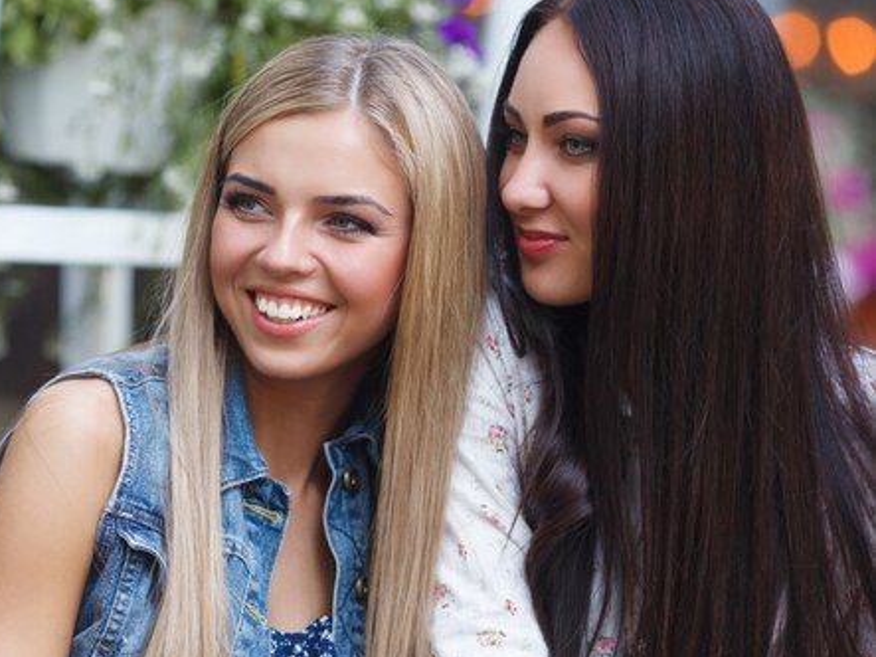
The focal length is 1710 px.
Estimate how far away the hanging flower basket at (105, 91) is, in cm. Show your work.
Opposite edges: (2, 148), (210, 60)
Actual size ≈ 32.5 cm
Size in the image = √((210 − 2)² + (148 − 60)²) = 226 px
Distance from the camera = focal length × actual size / size in the image = 1710 × 32.5 / 226 = 245.9 cm
